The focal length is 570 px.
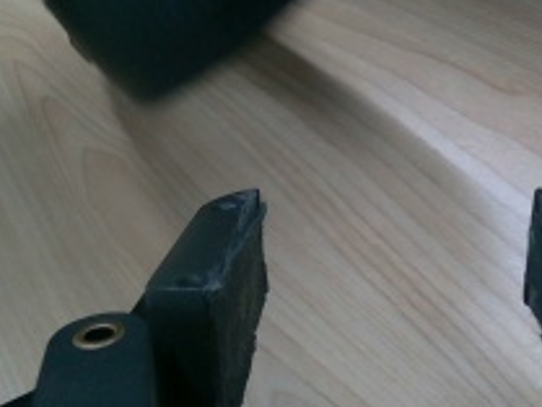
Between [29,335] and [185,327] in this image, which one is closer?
[185,327]

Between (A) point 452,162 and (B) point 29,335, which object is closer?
(A) point 452,162

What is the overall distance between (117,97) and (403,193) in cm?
16.3

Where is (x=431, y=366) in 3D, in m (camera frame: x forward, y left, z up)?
(0.159, -0.047, -0.047)

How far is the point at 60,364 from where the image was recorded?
6.6 cm

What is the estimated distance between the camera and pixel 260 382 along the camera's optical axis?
0.597 ft

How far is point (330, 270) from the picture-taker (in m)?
0.189

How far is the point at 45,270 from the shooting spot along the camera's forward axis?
253mm

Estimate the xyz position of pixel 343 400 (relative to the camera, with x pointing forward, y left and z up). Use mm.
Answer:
(166, -22, -59)

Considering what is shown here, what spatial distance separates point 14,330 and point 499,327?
0.627 ft

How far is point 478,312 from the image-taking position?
0.159 meters

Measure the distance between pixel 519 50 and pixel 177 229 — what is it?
14.7 cm

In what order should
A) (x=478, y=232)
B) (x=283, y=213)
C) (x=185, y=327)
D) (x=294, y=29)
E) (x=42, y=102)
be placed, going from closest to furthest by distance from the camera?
(x=185, y=327), (x=478, y=232), (x=283, y=213), (x=294, y=29), (x=42, y=102)

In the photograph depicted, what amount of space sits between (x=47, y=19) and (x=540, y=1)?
11.20 inches

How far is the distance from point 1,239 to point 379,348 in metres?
0.191

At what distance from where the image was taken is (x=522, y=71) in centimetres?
19.0

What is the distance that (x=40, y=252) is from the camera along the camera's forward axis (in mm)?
261

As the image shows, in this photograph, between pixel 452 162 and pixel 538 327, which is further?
pixel 452 162

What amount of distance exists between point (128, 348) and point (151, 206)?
17.9cm

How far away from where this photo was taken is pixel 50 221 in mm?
266

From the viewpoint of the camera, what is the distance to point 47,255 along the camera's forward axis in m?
0.257

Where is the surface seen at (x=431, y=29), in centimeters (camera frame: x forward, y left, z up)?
(21.9, -6.5, 7.0)

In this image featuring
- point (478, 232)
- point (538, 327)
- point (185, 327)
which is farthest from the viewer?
point (478, 232)
